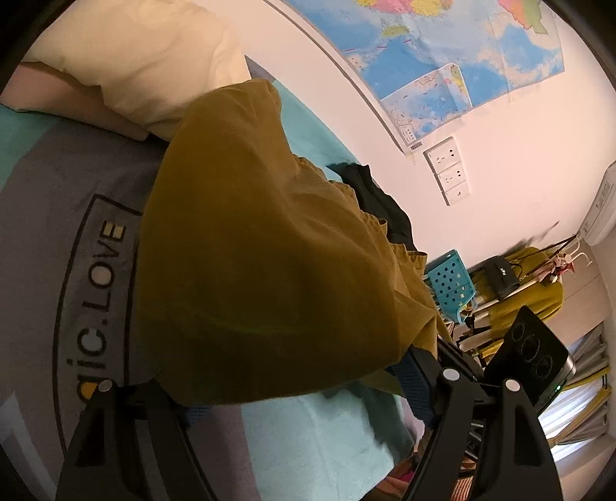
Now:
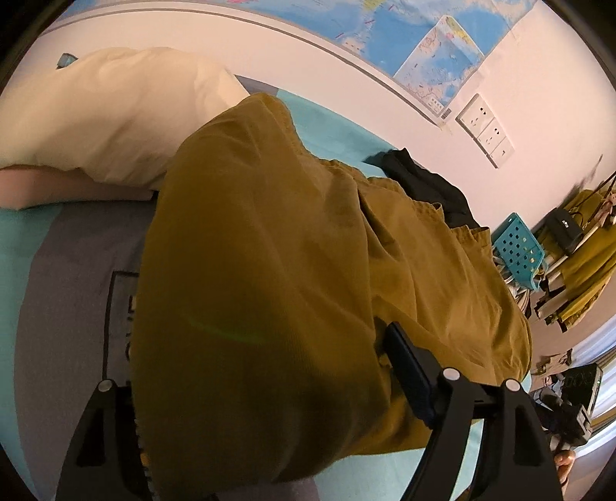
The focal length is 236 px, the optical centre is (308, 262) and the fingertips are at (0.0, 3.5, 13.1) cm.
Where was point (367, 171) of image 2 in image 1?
[329, 175]
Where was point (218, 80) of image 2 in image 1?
[233, 54]
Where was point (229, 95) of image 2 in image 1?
[236, 71]
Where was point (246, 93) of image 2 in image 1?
[249, 75]
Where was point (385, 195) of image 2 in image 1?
[339, 197]
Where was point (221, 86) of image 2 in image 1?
[233, 60]
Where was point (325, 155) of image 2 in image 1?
[295, 151]
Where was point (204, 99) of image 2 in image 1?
[217, 67]
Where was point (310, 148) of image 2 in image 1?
[288, 140]
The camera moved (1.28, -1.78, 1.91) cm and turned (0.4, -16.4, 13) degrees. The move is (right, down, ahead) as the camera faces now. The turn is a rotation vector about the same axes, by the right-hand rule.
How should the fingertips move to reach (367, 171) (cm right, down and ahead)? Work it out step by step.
In image 1: (329, 175)
Lens distortion: too large to triangulate
Estimated depth ≈ 31.1 cm
Right of the camera ≈ 8.4 cm
Down from the camera ≈ -12.8 cm
From the fingertips = (right, down, depth) - fingertips = (8.4, -12.8, 31.1) - (0.0, 3.5, 13.1) = (8.4, -16.3, 18.0) cm
Between the fingers? no
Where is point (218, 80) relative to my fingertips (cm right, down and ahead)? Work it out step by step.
In image 1: (233, 54)
Lens distortion: too large to triangulate
Estimated depth ≈ 15.8 cm
Right of the camera ≈ -8.3 cm
Down from the camera ≈ -16.8 cm
From the fingertips = (right, down, depth) - fingertips = (-8.3, -16.8, 15.8) - (0.0, 3.5, 13.1) = (-8.3, -20.3, 2.7) cm
Between the fingers? no
